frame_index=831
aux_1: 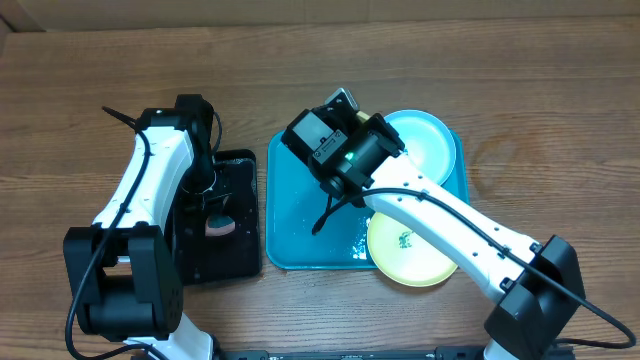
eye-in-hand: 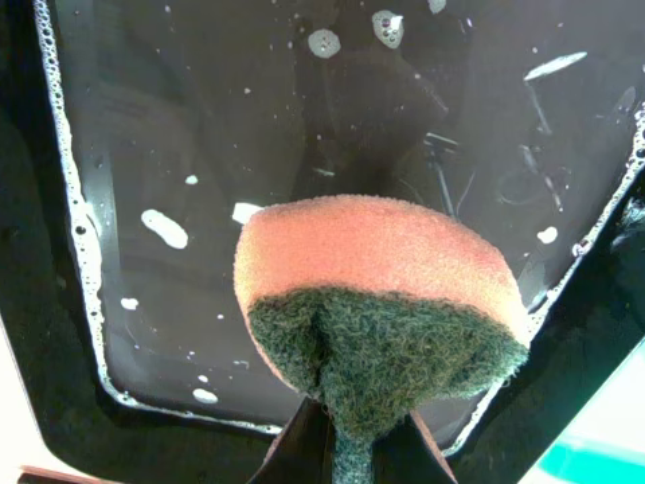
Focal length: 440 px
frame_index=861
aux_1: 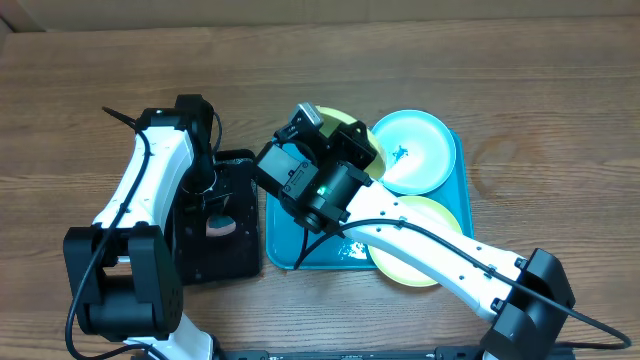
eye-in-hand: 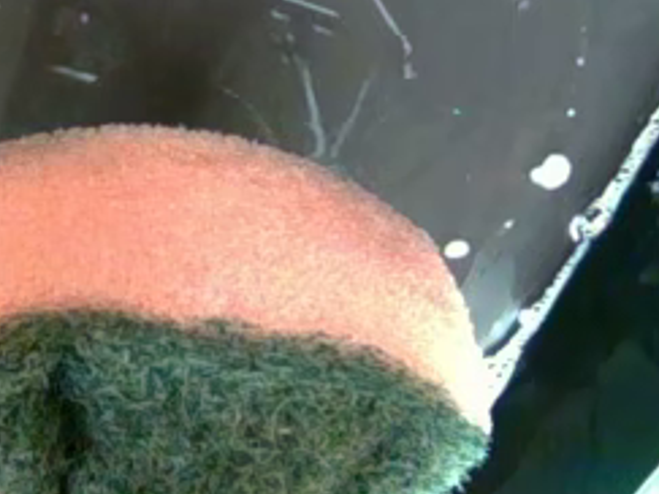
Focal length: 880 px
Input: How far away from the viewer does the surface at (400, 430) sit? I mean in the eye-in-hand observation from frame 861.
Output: 74 millimeters
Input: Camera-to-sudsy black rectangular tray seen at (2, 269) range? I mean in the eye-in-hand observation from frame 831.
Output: 135 millimeters
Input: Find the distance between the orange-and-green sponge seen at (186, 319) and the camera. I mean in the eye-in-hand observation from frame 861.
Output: 65 millimeters
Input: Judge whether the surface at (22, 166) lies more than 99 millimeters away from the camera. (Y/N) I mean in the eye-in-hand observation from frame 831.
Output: Y
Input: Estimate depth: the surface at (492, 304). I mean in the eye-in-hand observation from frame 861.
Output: 165 millimeters
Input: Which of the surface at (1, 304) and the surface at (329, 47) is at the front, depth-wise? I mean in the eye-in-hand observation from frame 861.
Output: the surface at (1, 304)
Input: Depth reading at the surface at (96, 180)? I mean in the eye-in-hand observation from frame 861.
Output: 69 millimeters
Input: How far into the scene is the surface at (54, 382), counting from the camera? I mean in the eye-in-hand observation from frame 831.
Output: 174 millimeters
